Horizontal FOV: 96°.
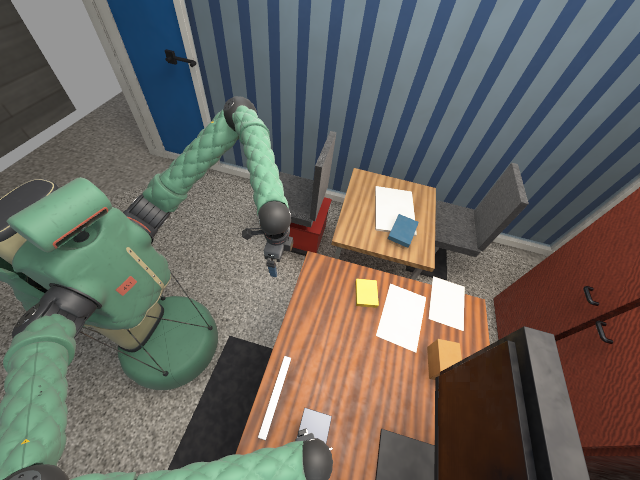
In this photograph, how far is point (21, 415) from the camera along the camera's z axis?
55.7 centimetres

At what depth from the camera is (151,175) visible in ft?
8.953

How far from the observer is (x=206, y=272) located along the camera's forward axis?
2172 mm

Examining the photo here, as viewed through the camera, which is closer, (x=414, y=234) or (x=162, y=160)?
(x=414, y=234)

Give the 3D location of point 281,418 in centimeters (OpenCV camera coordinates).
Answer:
(-13.8, 64.2, 103.1)

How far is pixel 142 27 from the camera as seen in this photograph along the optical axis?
197.2cm

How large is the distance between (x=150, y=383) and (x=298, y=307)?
98.3 cm

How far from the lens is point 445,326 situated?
1305 millimetres

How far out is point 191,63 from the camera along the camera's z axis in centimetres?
192.8

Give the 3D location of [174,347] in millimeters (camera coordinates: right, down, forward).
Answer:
(-826, 610, 1627)

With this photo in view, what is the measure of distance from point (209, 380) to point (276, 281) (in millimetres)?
775

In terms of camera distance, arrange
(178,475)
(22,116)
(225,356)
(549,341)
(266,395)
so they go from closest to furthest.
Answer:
(178,475), (549,341), (266,395), (225,356), (22,116)

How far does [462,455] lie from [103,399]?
1886mm

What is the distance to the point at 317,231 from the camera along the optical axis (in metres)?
2.079

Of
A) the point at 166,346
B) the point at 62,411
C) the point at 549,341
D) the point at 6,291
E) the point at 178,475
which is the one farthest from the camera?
the point at 6,291

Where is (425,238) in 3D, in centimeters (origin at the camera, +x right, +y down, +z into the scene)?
(64.1, -0.9, 174.3)

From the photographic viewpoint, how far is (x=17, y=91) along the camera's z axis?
266.5cm

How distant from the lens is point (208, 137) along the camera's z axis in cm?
100.8

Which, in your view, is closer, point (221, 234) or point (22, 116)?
point (221, 234)

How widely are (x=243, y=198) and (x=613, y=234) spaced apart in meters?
2.506

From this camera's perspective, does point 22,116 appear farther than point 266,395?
Yes

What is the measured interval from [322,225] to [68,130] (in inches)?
117.52

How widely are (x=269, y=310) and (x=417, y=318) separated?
3.594 feet
